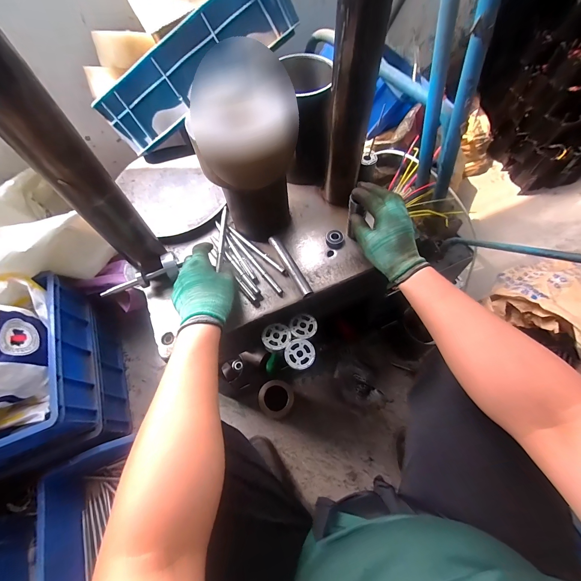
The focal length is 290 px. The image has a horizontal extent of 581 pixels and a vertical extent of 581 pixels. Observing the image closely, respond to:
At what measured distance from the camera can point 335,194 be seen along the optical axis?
0.580 meters

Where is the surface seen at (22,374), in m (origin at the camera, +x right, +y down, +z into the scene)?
(-0.603, 0.188, 0.645)

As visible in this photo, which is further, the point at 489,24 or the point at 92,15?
the point at 92,15

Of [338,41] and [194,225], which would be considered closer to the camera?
[338,41]

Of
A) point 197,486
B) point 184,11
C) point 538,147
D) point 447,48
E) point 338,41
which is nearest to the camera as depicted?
point 197,486

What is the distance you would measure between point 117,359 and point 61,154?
74.1cm

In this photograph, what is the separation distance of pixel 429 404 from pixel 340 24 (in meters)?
0.528

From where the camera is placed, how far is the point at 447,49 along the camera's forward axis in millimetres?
444

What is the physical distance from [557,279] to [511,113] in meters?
0.755

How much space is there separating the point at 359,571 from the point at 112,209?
52.0 cm

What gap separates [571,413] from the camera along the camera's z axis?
0.298m

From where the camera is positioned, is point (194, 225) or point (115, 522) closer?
point (115, 522)

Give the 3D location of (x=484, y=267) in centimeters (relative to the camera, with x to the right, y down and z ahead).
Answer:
(66.4, -7.9, 98.4)

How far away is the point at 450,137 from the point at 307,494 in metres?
0.853

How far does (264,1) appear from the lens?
20.76 inches

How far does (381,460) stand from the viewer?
2.453 feet

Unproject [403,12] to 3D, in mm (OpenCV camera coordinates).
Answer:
(359, -886, 914)

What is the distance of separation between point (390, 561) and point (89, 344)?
833mm

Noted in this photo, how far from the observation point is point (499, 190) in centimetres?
120.7

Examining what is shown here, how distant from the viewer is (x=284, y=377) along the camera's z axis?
843mm

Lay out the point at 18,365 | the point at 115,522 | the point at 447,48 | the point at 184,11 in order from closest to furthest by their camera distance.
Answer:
the point at 115,522
the point at 447,48
the point at 184,11
the point at 18,365

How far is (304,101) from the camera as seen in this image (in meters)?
0.508

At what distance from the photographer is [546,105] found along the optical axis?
3.197 feet
